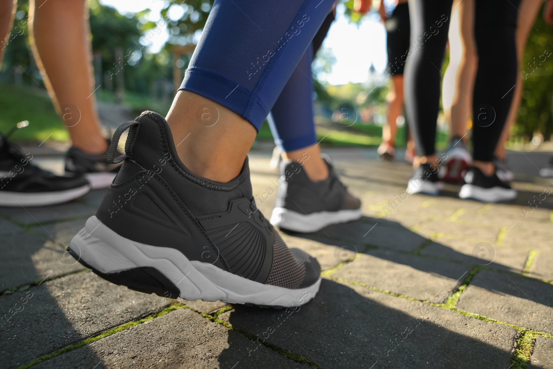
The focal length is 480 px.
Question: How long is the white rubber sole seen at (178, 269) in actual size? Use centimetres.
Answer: Roughly 24.7 cm at its longest.

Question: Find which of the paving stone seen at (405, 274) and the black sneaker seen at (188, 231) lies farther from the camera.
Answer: Probably the paving stone.

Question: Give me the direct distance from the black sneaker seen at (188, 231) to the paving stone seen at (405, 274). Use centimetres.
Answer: Looks like 32.5 cm.

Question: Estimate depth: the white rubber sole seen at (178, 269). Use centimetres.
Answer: I'd say 48.7 cm.

